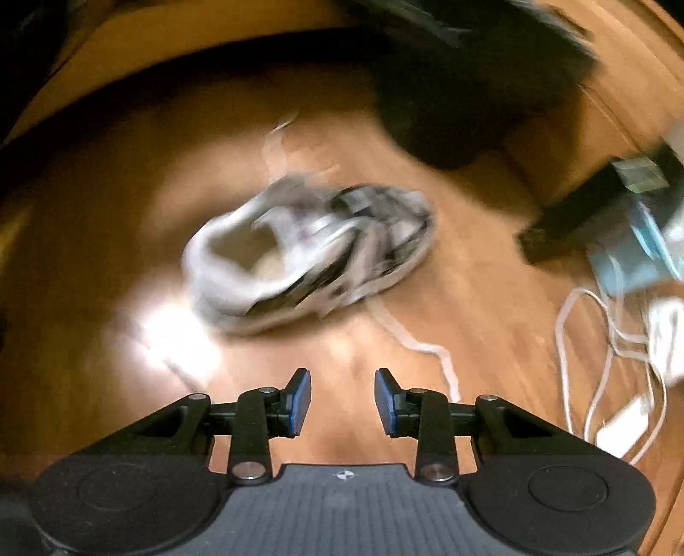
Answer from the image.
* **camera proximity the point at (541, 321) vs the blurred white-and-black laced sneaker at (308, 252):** the blurred white-and-black laced sneaker at (308, 252)
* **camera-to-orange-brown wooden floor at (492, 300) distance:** 39.7 cm
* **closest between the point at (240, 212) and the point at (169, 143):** the point at (240, 212)
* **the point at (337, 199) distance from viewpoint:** 29.0 cm
